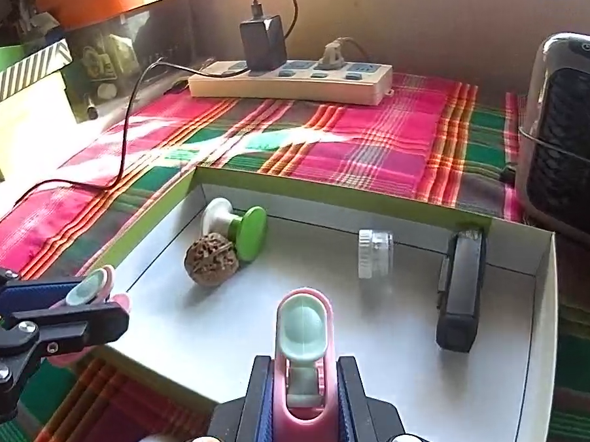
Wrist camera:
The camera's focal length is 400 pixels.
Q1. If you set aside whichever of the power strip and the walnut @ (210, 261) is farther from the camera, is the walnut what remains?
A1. yes

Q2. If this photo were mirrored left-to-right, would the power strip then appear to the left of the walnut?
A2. yes

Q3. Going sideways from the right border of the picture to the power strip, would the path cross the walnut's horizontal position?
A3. no

